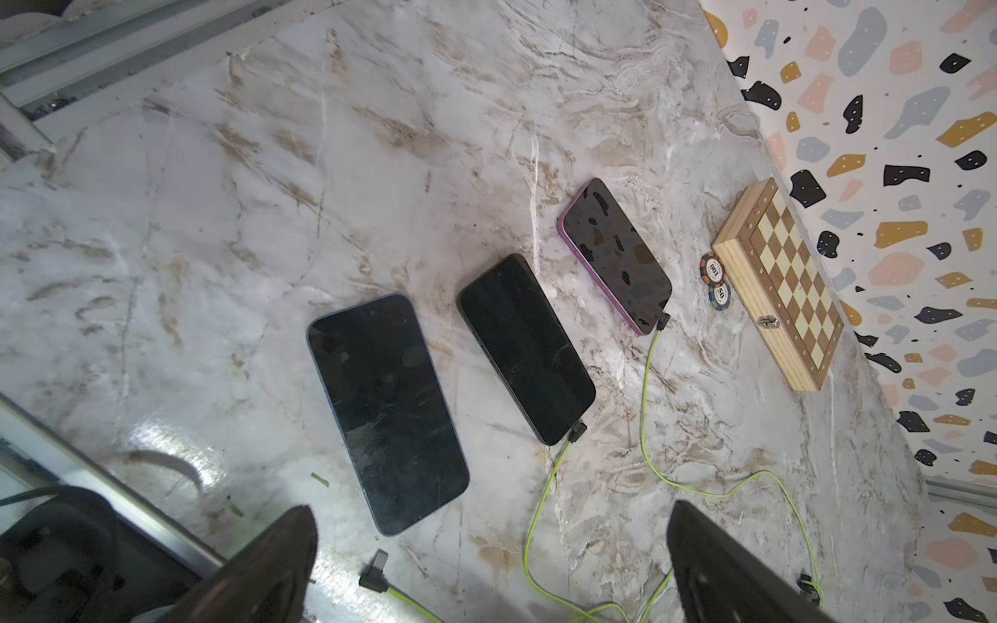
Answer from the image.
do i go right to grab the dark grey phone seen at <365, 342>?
no
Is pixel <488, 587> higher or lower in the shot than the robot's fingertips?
lower
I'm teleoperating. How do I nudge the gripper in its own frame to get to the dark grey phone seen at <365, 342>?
8.5 cm to the left, 2.8 cm down and 14.0 cm forward
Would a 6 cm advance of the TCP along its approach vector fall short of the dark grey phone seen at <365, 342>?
yes
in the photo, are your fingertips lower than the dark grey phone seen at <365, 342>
yes
